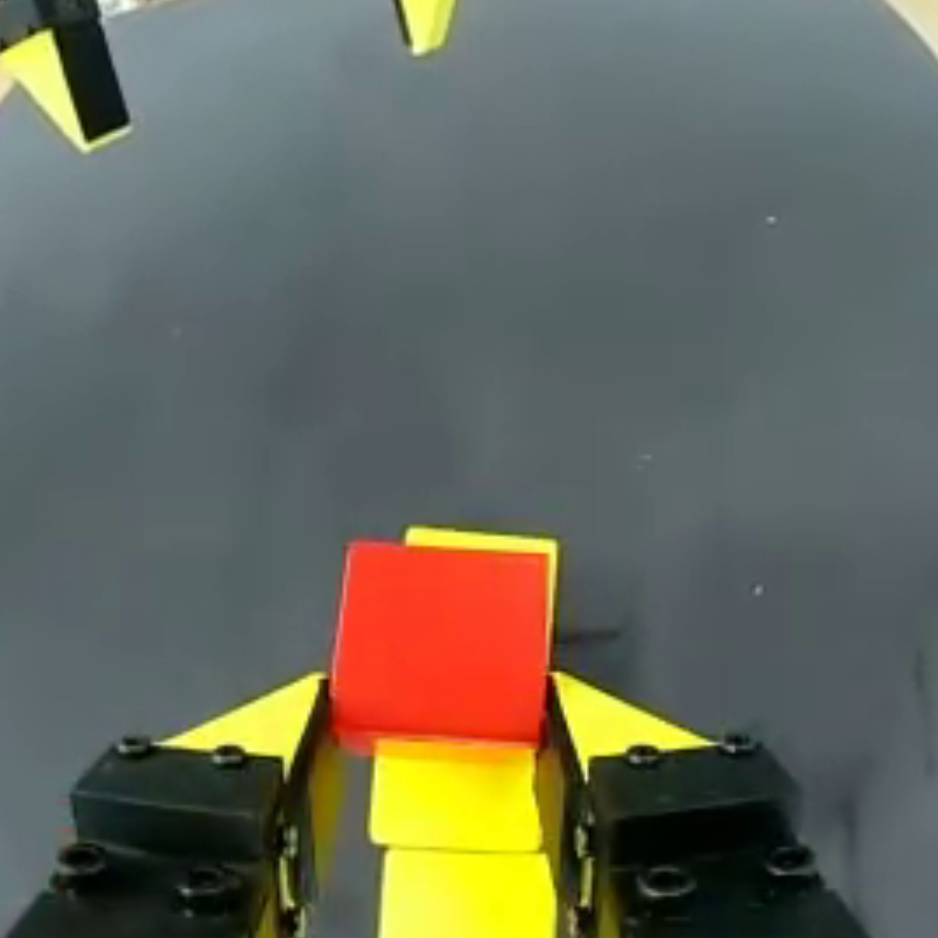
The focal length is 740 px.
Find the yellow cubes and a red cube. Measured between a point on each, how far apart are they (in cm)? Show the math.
Yellow cubes: pixel (467, 925), depth: about 10.4 cm
Red cube: pixel (446, 631), depth: about 10.5 cm
Gap across the image: about 5.5 cm
Depth gap = 10.5 - 10.4 = 0.1 cm
Straight-line distance = sqrt(gap across the image^2 + depth gap^2) = sqrt(5.5^2 + 0.1^2) = 5.5 cm
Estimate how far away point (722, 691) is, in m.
0.205
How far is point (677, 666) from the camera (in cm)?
21.1
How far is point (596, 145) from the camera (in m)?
0.345
